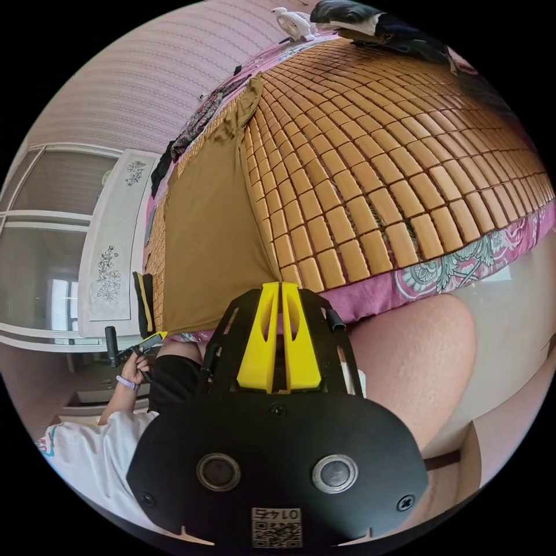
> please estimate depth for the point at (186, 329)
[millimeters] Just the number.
353
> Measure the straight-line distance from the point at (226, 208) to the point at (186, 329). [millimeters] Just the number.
294
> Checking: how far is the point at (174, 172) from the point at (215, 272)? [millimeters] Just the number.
835
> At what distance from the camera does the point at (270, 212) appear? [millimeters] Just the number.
205
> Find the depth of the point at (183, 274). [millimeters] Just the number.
372
